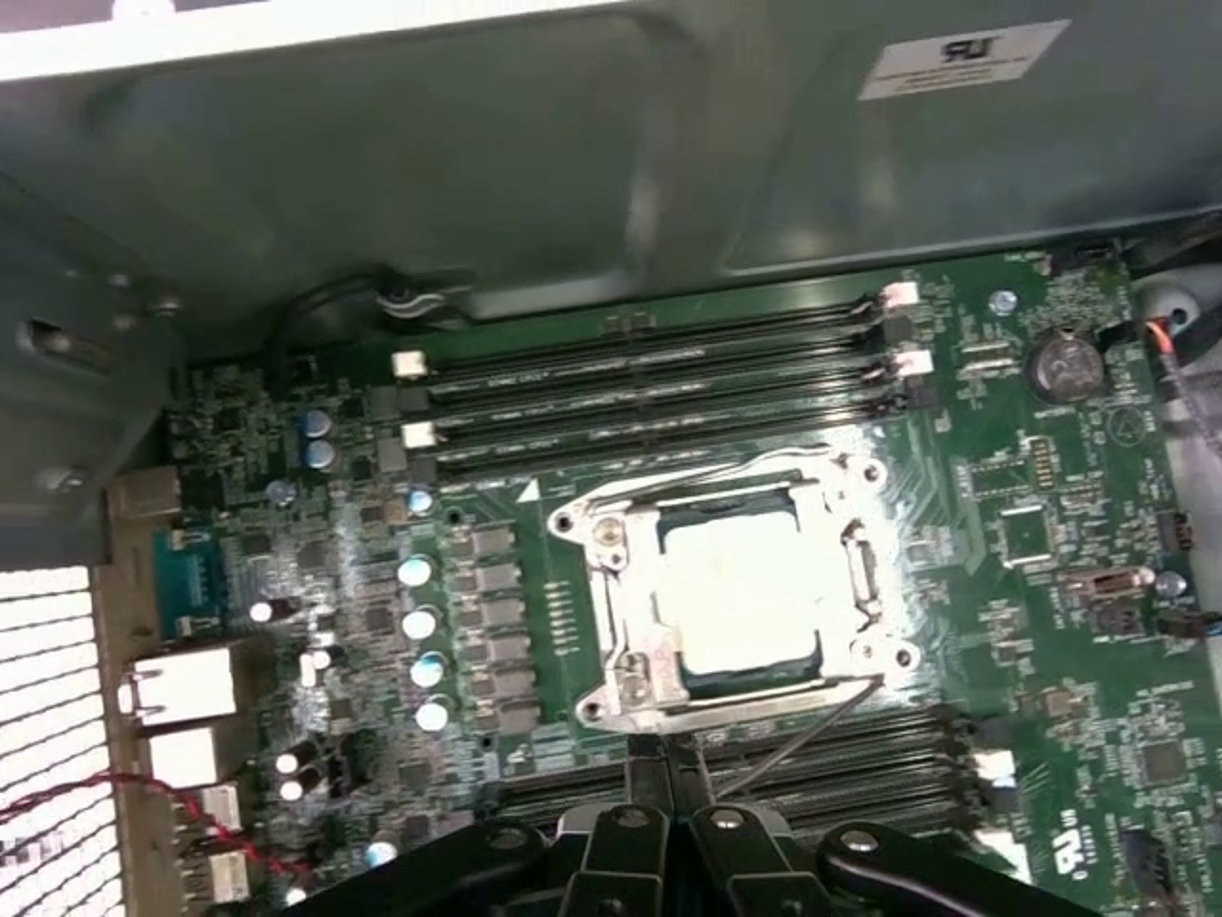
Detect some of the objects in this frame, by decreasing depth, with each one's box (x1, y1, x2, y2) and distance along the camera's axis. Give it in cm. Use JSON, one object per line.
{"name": "black RAM slot", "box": [433, 352, 884, 432], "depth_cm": 22.8}
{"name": "black RAM slot", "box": [437, 395, 907, 483], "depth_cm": 22.7}
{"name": "green computer motherboard", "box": [157, 252, 1222, 915], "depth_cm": 22.1}
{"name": "silver cylindrical capacitor", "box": [300, 409, 332, 439], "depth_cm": 21.8}
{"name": "silver cylindrical capacitor", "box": [304, 439, 338, 472], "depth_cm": 21.7}
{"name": "silver cylindrical capacitor", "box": [397, 554, 433, 588], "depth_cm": 21.6}
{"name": "silver cylindrical capacitor", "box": [409, 651, 445, 688], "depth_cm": 21.3}
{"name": "silver cylindrical capacitor", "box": [414, 695, 453, 734], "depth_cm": 21.2}
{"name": "silver cylindrical capacitor", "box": [275, 737, 321, 776], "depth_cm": 21.0}
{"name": "silver cylindrical capacitor", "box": [248, 598, 300, 625], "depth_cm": 20.8}
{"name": "silver cylindrical capacitor", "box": [309, 644, 346, 672], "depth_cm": 20.8}
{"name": "silver cylindrical capacitor", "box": [279, 768, 323, 802], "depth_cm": 20.6}
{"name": "black cable", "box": [263, 269, 397, 386], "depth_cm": 19.9}

